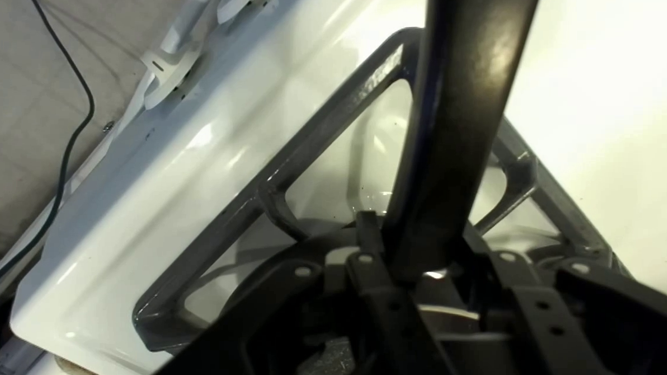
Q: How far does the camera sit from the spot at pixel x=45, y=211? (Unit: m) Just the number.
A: 0.791
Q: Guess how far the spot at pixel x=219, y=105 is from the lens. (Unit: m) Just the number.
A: 0.231
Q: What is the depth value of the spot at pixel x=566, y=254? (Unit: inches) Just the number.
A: 12.6
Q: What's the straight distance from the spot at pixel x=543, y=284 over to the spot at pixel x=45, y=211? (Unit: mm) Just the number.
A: 894
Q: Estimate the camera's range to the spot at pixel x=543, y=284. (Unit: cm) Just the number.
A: 11.0
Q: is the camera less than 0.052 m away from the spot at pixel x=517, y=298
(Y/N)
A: N
